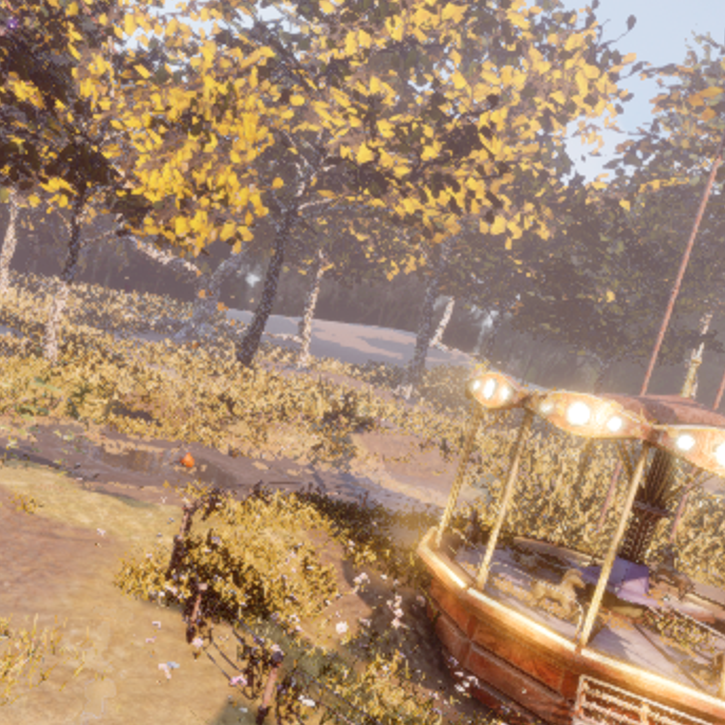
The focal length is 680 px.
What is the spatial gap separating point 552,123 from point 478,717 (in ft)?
195

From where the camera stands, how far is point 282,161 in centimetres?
5051

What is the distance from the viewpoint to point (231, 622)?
1066 cm

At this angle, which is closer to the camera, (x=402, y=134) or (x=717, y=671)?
(x=717, y=671)

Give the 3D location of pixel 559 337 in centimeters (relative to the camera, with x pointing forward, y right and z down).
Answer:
(5819, 1535, -185)

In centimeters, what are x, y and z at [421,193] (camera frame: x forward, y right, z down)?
(3997, 299, -948)

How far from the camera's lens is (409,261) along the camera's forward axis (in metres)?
65.1

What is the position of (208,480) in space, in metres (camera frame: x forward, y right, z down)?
(21.42, -5.14, 3.90)

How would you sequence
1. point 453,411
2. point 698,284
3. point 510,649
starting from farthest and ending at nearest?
1. point 453,411
2. point 698,284
3. point 510,649

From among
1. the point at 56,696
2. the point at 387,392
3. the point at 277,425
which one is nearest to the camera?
the point at 56,696

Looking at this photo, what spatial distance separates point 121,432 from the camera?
80.3ft

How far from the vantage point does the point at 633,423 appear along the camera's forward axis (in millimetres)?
10756

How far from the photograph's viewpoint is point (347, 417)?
33.4 m

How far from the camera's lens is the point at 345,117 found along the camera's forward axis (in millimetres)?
35983

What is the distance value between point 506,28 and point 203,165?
3813 cm

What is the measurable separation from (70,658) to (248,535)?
6.37 m

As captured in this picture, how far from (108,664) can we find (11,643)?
50.2 inches

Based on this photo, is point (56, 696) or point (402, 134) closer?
point (56, 696)

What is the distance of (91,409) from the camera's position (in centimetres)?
2619

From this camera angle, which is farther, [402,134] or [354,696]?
[402,134]

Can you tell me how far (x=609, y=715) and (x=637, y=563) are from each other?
4202mm

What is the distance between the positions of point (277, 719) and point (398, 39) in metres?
41.5

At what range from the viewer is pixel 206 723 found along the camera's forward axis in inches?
317
